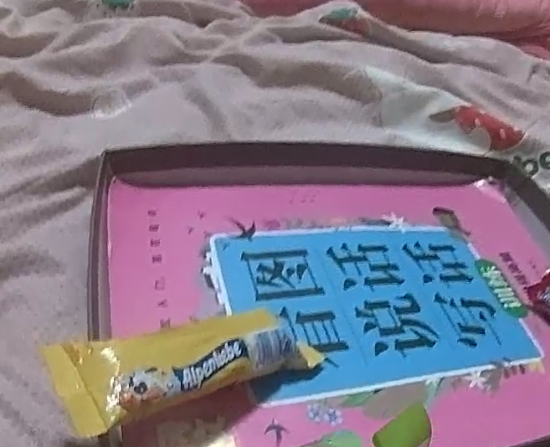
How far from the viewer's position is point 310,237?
1.005 feet

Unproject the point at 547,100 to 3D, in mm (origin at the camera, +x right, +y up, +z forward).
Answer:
(316, 166, 556)

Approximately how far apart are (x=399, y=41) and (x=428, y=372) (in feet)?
1.48

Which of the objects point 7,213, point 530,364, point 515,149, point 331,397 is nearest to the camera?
point 331,397

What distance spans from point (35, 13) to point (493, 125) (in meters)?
0.48

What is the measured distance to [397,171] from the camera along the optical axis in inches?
14.43

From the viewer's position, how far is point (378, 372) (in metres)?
0.23

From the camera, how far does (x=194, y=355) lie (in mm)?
185

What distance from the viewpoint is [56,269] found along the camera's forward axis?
257 millimetres

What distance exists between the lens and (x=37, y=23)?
0.48 metres

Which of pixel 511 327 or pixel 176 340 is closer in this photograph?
pixel 176 340

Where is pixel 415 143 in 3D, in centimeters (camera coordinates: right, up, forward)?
(11.5, 7.1, 42.4)

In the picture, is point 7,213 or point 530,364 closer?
point 530,364

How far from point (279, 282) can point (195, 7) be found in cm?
41.9

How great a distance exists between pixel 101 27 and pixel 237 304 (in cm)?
36.8

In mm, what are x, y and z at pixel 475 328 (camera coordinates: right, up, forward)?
(110, -55, 265)

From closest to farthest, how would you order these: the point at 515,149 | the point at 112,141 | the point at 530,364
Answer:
the point at 530,364, the point at 112,141, the point at 515,149

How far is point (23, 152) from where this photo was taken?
0.33 meters

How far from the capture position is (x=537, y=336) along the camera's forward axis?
10.53 inches

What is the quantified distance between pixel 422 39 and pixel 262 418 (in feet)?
1.68

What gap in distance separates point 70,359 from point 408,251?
211mm

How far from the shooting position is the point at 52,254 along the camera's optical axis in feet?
0.87

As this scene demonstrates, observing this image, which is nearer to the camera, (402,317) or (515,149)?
(402,317)
